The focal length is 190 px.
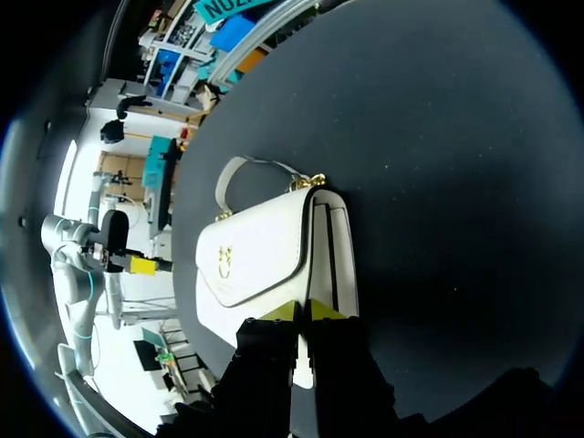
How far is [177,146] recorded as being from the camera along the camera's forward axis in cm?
115.4

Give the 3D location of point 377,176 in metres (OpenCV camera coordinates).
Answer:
(0.056, -0.038, 0.134)

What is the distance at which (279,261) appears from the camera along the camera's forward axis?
0.118 metres

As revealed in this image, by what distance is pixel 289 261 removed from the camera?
11.3cm

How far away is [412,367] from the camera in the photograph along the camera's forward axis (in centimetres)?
9.8

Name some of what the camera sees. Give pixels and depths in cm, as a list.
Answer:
- handbag (260, 260): 13.2 cm
- gold clasp (224, 260): 16.9 cm

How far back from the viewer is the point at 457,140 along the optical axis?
9.1 centimetres

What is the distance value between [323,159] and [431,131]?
9.8 cm

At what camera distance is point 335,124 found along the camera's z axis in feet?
0.532

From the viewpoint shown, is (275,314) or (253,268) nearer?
(275,314)

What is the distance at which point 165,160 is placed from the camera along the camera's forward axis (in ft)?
3.564

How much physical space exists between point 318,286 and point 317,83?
214 millimetres

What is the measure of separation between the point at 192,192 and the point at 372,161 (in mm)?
455

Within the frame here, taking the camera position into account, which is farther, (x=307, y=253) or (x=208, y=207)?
(x=208, y=207)

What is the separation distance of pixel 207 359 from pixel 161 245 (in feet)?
8.495

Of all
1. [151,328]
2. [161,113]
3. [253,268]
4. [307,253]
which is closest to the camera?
[307,253]

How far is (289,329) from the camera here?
2.92 inches

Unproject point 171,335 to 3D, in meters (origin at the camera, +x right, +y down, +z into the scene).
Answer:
(-1.539, 1.275, 1.615)
